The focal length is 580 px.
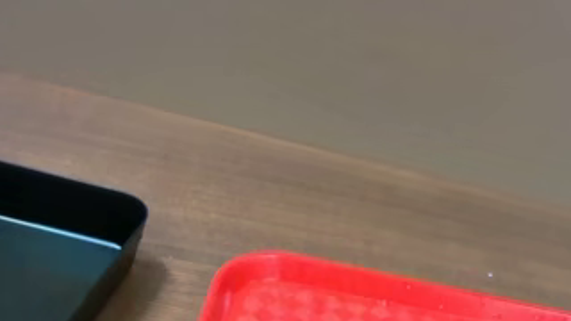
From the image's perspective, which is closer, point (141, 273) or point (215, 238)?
point (141, 273)

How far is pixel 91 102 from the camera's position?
1.972 ft

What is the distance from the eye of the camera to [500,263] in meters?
0.482

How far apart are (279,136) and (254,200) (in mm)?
138

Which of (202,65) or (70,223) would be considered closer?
(70,223)

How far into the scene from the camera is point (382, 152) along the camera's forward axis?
613mm

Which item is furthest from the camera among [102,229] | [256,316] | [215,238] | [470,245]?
[470,245]

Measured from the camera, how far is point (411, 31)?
21.87 inches

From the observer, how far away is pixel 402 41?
1.840 feet

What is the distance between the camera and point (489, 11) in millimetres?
539

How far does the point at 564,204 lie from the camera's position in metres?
0.616

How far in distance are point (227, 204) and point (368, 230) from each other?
0.119 m

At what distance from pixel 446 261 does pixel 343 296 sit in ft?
0.391

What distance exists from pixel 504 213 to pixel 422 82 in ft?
0.516

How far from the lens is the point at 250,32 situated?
0.575 m

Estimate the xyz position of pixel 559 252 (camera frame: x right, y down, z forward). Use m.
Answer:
(0.262, 0.087, 0.520)

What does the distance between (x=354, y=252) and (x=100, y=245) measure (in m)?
0.184

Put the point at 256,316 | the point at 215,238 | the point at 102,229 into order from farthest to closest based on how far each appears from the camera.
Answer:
the point at 215,238
the point at 102,229
the point at 256,316

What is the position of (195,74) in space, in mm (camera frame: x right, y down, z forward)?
(-86, -83, 600)

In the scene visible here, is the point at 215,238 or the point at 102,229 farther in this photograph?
the point at 215,238

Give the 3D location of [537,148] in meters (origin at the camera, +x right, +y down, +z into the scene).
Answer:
(0.269, -0.013, 0.592)

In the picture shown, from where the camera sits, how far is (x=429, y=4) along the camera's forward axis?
0.543m

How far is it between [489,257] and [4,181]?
0.374 meters
